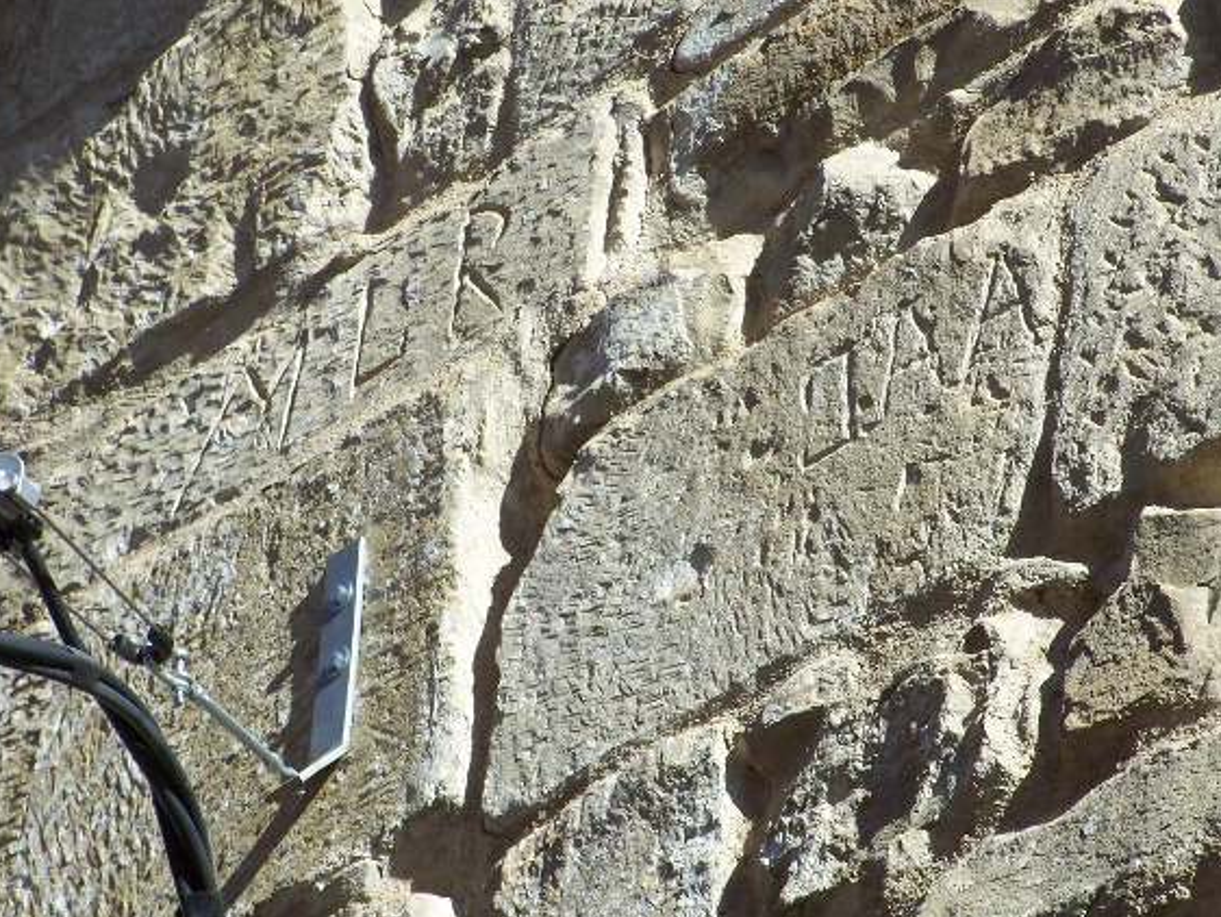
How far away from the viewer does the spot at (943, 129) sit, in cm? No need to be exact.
~237 cm

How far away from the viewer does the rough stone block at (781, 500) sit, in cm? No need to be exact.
~225 cm

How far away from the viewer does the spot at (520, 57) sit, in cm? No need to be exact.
~277 cm

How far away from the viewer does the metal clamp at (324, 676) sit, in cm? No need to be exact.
~245 cm

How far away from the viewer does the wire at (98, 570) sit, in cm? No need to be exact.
~235 cm

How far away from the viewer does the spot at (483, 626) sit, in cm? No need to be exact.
~240 cm

